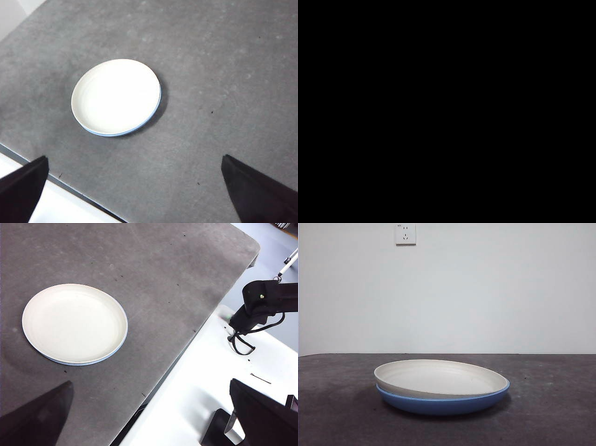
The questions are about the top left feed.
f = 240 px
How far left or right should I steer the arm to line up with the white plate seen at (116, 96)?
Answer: 1.8 inches to the left.
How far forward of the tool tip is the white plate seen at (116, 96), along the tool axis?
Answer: Around 16.4 inches.
